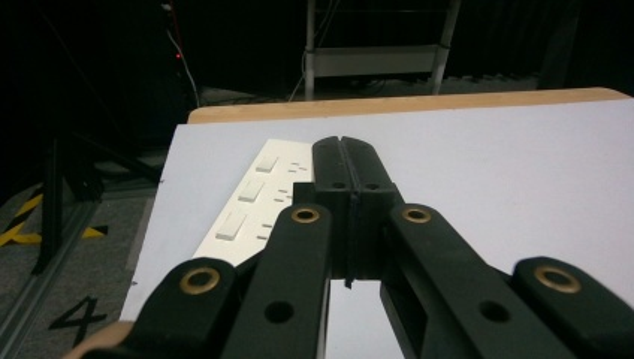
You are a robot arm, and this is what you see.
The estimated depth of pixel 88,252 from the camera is 110 centimetres.
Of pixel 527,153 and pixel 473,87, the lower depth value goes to pixel 527,153.
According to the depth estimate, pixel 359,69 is 176 centimetres from the camera.
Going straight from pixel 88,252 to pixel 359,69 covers 147 centimetres.
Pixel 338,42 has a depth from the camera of 187 centimetres.
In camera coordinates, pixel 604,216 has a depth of 32 centimetres.
